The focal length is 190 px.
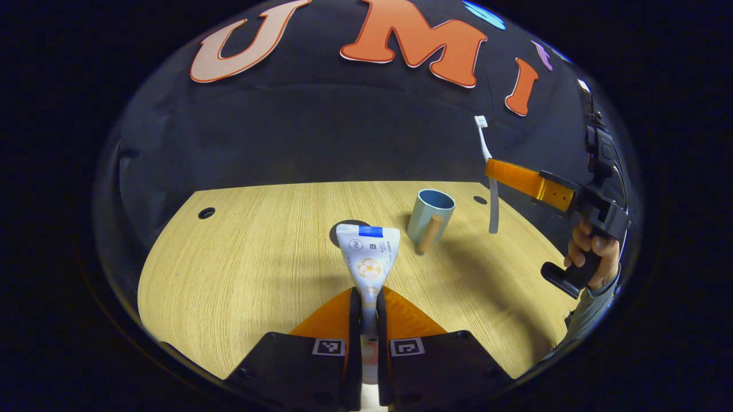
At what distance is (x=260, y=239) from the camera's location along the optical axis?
309mm

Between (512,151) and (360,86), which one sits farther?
(512,151)

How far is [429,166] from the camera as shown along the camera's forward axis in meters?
0.503

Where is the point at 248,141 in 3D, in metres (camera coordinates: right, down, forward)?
(-0.274, -0.182, 0.334)

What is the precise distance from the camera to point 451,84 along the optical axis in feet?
1.002

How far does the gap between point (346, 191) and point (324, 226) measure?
147 millimetres

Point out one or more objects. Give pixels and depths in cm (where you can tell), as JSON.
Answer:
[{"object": "dark round coaster", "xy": [333, 233]}, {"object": "white toothbrush", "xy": [484, 143]}, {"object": "wooden desktop", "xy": [246, 269], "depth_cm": 25.3}, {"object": "white toothpaste tube", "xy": [368, 256]}, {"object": "light blue cup", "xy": [426, 214]}]

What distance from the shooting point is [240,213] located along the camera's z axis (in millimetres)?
358

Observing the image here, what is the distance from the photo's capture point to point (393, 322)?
0.259 feet

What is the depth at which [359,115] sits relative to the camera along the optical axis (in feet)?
1.161

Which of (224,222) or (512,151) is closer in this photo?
(224,222)

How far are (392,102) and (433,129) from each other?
0.457 feet

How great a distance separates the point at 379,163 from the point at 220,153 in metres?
0.426

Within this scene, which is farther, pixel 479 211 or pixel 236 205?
pixel 479 211

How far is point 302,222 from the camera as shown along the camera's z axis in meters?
0.362

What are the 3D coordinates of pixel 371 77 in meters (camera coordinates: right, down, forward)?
(0.011, -0.309, 0.283)

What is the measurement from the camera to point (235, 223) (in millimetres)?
330

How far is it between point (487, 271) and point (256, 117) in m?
0.615
